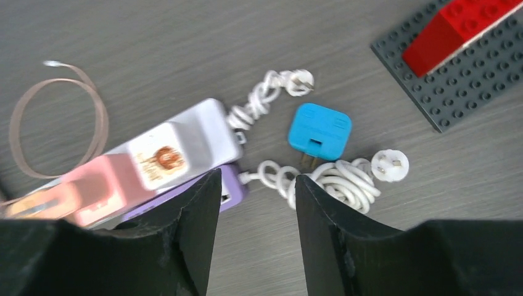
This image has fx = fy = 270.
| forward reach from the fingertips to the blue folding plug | 5 inches |
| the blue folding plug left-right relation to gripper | right |
